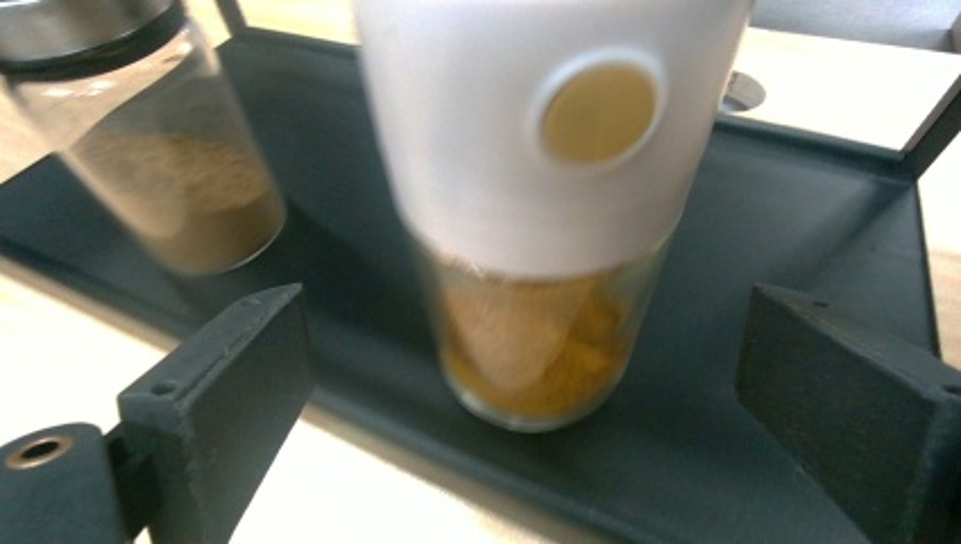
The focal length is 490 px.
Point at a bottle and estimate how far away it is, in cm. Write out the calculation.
Position in the image: (118, 85)
Edge pixels: (70, 167), (218, 70)
Size in the image = √((218 − 70)² + (167 − 70)²) = 177 px
Actual size ≈ 5.2 cm
Distance = focal length × actual size ÷ size in the image = 490 × 5.2 ÷ 177 = 14.4 cm
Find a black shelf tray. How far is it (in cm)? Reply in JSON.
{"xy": [669, 470], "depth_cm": 13.8}
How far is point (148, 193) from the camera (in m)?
0.156
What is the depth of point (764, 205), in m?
0.209
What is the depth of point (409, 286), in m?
0.182
